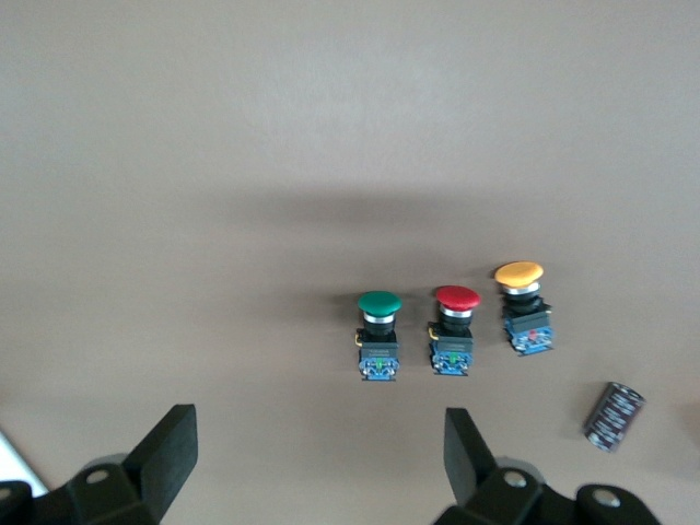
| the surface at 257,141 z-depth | 37cm |
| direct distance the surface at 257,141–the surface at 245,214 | 7cm |
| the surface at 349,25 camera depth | 34cm |
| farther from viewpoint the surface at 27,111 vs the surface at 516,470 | the surface at 27,111 |
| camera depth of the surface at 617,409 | 40cm |
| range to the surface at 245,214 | 38cm |
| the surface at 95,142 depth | 37cm |
